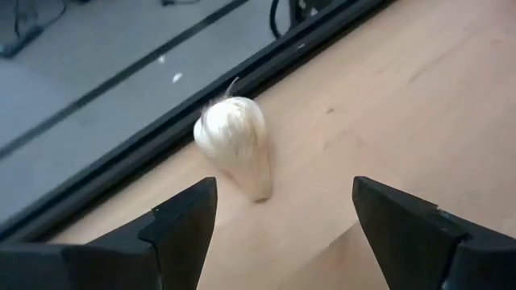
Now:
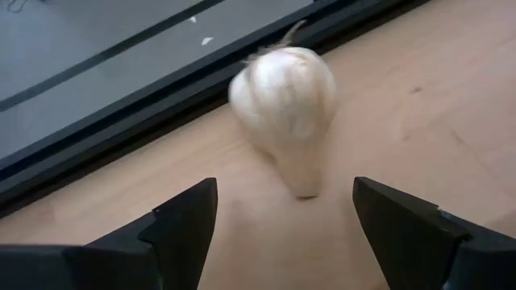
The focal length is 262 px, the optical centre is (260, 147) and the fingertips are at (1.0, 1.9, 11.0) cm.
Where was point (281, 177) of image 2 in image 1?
[239, 188]
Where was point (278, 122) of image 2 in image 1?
[228, 151]
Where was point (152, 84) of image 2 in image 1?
[133, 137]
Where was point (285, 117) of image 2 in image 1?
[232, 147]
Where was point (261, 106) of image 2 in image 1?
[215, 142]
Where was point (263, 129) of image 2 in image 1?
[219, 156]
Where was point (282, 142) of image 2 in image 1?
[234, 164]
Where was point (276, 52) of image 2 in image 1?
[220, 103]
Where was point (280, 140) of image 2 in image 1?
[232, 163]
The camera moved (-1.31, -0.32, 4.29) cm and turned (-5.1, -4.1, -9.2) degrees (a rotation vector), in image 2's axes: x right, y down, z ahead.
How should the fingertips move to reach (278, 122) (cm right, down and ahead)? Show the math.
In image 1: (228, 151)
Lens distortion: small
With the camera's turn undone = (228, 151) rotated by (5.1, 4.1, 9.2) degrees = (248, 124)
Disparity in x = 248 - 278 = -30 px
Pixels from centre = 248 - 260 = -12 px
Depth = (focal length * move right - pixels from centre * move ahead) / disparity = (262 * (-1.31) - (-12) * 4.29) / (-30) = (-343.22 - (-51.48)) / (-30) = -291.74 / (-30) = 9.7 cm
Right of the camera = (x - centre x) * depth / focal length = (278 - 260) * 9.7 / 262 = 0.7 cm
Down from the camera = (y - centre y) * depth / focal length = (122 - 147) * 9.7 / 262 = -0.9 cm
Offset = (right, down, depth) - fingertips = (0.7, -0.9, 9.7) - (1.0, 1.9, 11.0) = (-0.3, -2.8, -1.3) cm
Would the fingertips close on that exact spot? no
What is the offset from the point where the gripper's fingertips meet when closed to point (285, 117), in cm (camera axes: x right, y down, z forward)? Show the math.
In image 1: (232, 147)
Lens distortion: small
With the camera's turn undone = (232, 147) rotated by (5.1, 4.1, 9.2) degrees = (253, 121)
Disparity in x = 253 - 285 = -32 px
Pixels from centre = 253 - 260 = -7 px
Depth = (focal length * move right - pixels from centre * move ahead) / disparity = (262 * (-1.31) - (-7) * 4.29) / (-32) = (-343.22 - (-30.03)) / (-32) = -313.19 / (-32) = 9.8 cm
Right of the camera = (x - centre x) * depth / focal length = (285 - 260) * 9.8 / 262 = 0.9 cm
Down from the camera = (y - centre y) * depth / focal length = (117 - 147) * 9.8 / 262 = -1.1 cm
Offset = (right, down, depth) - fingertips = (0.9, -1.1, 9.8) - (1.0, 1.9, 11.0) = (-0.1, -3.0, -1.2) cm
Would the fingertips close on that exact spot? no
